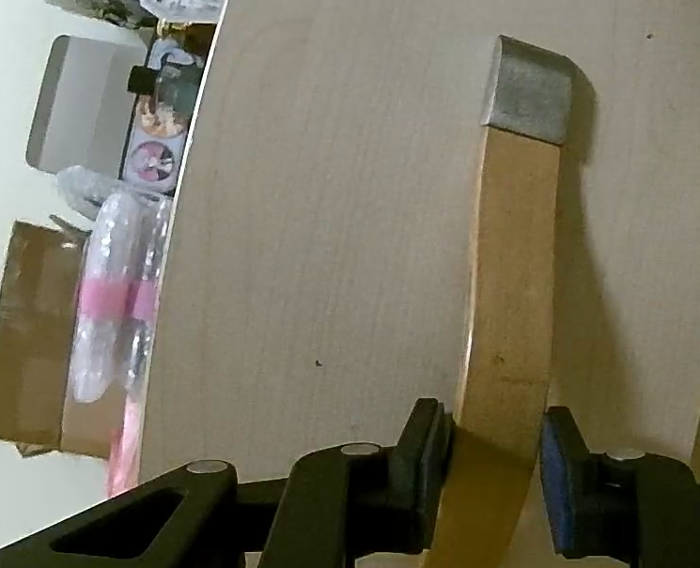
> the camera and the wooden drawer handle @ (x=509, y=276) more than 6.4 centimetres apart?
yep
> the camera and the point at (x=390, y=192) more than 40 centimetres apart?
nope
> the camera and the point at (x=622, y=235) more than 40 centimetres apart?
nope
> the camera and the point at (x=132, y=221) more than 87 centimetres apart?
nope
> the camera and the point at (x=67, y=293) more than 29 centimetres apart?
yep
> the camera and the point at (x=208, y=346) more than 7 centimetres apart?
yep
